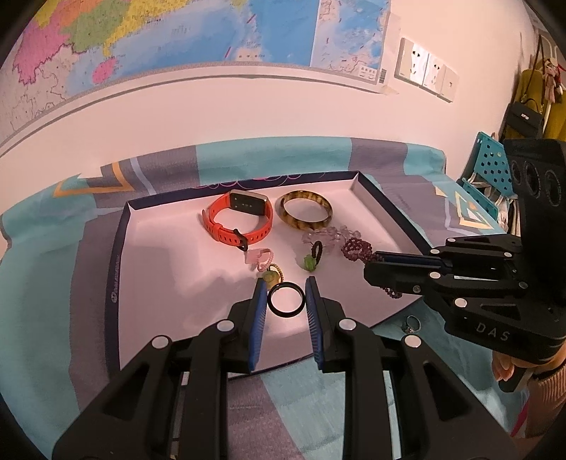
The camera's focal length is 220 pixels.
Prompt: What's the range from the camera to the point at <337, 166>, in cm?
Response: about 36.1 cm

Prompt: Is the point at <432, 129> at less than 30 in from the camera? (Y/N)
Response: Y

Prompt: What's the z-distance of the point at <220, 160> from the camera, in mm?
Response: about 277 mm

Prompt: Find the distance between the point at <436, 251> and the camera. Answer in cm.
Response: about 12.6 cm

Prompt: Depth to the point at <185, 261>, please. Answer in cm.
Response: about 18.5 cm

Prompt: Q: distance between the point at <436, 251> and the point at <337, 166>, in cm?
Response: about 26.6 cm

